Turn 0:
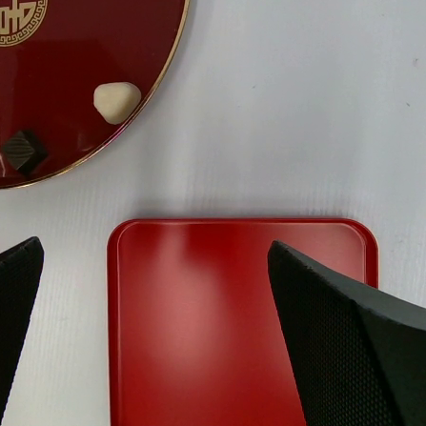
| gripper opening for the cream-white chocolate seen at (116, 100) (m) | 0.031 |
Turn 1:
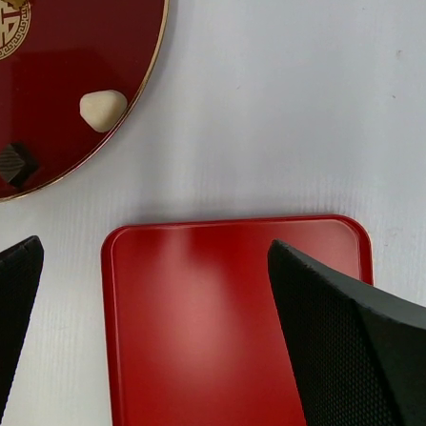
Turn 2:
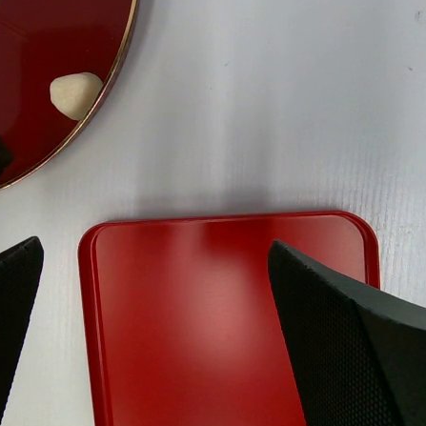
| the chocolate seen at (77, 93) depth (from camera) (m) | 0.238 |
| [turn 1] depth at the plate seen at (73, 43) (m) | 0.283 |
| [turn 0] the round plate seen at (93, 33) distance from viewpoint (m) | 0.280 |
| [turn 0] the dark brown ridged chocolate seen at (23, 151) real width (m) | 0.028 |
